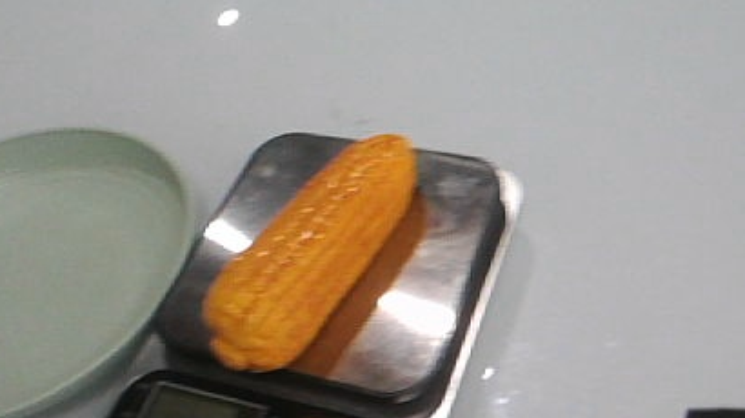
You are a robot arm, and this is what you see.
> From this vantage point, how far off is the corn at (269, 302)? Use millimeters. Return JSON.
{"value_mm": 355}
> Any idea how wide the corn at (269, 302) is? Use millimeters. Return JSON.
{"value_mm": 44}
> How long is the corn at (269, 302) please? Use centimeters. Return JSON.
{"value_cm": 12.7}
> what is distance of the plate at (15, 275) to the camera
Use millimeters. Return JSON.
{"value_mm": 481}
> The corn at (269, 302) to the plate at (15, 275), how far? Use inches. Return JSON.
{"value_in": 8.0}
